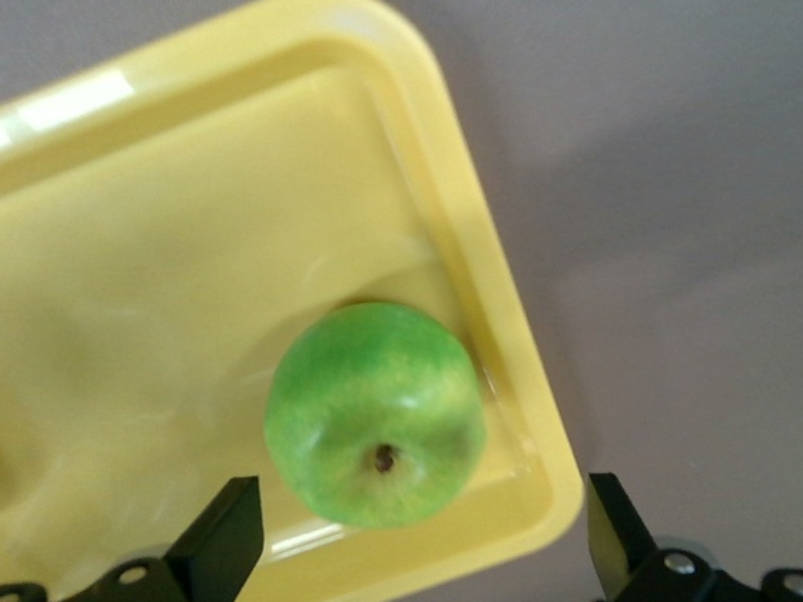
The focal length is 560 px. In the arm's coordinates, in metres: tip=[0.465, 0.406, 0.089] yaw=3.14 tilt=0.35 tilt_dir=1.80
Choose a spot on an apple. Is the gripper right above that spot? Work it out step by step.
Apple: at (377, 412)
Going straight down, the gripper lands at: (422, 433)
Gap right in the image ≈ -0.014 m
Gap up in the image ≈ 0.010 m
Image right, in the arm's axes = (cos(yaw), sin(yaw)) = (cos(3.14), sin(3.14)) = (-1.000, 0.002)
Image up, in the arm's axes = (-sin(yaw), cos(yaw)) = (-0.002, -1.000)
Move = gap right × image right + gap up × image up = -0.014 × (-1.000, 0.002) + 0.010 × (-0.002, -1.000) = (0.014, -0.010) m
Goal = tip + move = (0.465, 0.406) + (0.014, -0.010) = (0.479, 0.396) m
Distance to move = √(0.014² + (-0.010)²) = 0.017 m
Lined up (within 0.02 m)? 0.017 < 0.02, so yes
